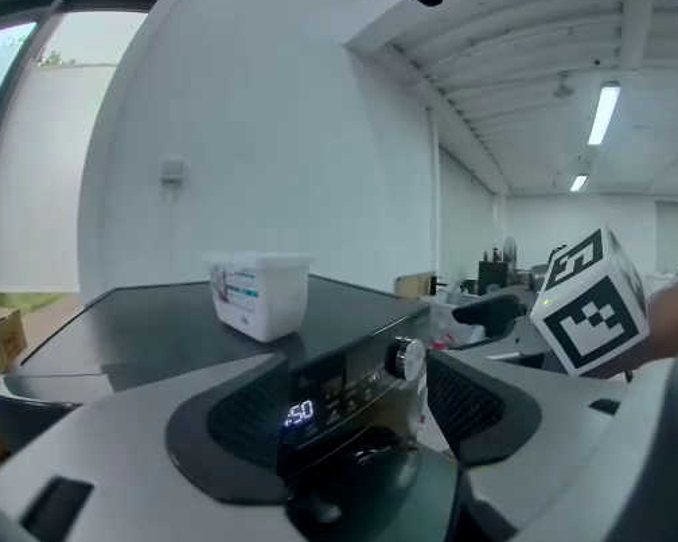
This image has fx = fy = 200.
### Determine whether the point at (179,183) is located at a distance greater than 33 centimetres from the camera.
Yes.

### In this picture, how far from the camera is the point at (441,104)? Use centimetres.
About 156.4 centimetres.

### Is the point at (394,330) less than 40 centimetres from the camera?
Yes.

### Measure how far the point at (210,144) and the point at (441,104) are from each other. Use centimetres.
About 221.7 centimetres.

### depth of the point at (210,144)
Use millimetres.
About 699 millimetres.

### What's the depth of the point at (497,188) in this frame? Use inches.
About 137.3 inches.

